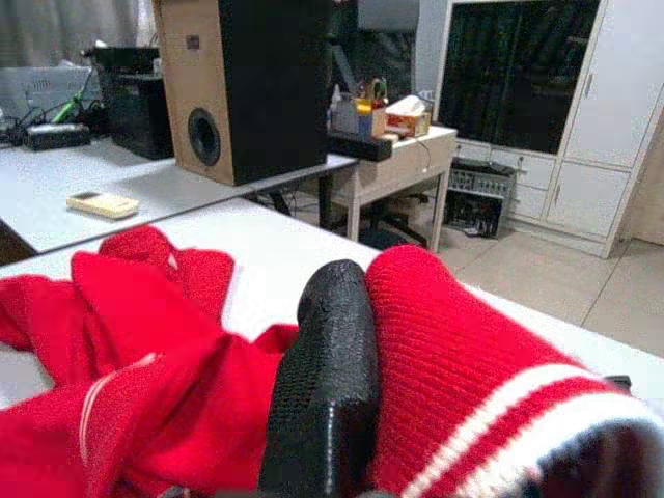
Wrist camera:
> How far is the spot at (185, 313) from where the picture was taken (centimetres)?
Estimated at 35.9 cm.
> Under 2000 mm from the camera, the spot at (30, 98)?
yes
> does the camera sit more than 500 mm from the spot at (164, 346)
no
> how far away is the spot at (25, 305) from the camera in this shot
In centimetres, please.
The camera is 34.3 cm from the spot at (25, 305).
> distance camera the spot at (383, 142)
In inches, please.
36.9 in.
